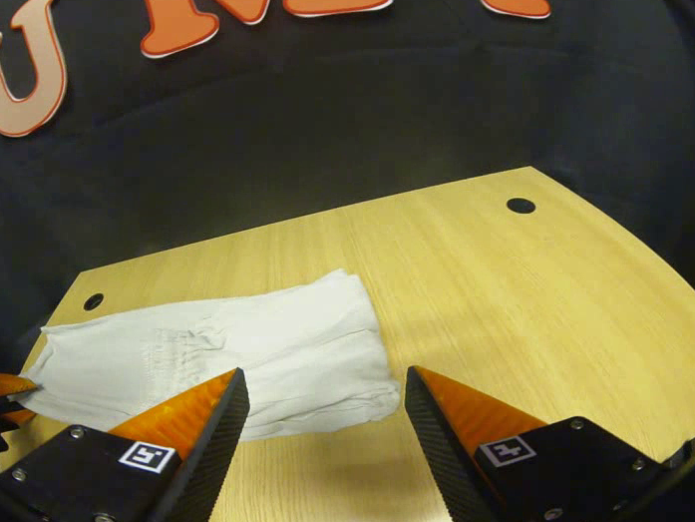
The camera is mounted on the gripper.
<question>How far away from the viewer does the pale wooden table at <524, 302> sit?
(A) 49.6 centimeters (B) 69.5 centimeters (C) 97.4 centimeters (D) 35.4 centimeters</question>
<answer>D</answer>
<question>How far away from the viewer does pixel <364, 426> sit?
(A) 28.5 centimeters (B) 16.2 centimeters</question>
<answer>A</answer>
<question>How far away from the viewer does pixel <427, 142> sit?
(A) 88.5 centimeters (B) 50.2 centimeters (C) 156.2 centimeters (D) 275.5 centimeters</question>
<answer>B</answer>
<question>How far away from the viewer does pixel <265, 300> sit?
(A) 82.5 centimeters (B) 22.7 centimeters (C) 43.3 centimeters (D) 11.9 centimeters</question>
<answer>C</answer>
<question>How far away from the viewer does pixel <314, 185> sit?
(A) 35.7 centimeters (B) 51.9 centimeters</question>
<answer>B</answer>
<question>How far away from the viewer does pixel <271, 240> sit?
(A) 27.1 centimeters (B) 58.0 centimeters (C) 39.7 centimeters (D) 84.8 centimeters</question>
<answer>B</answer>
